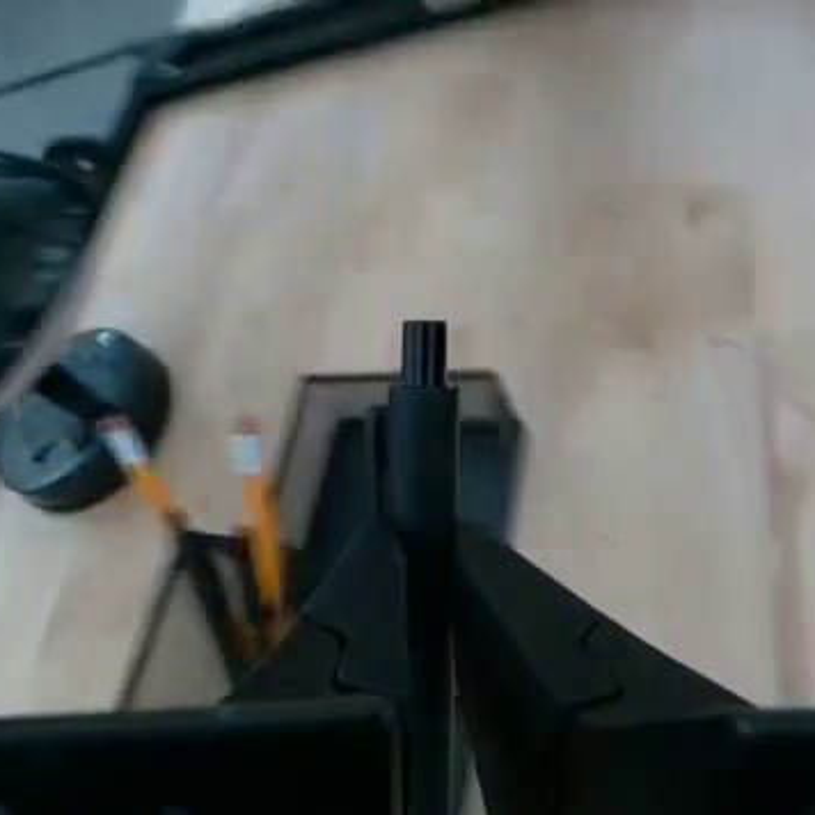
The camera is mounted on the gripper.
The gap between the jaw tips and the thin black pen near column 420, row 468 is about 1.5 cm.
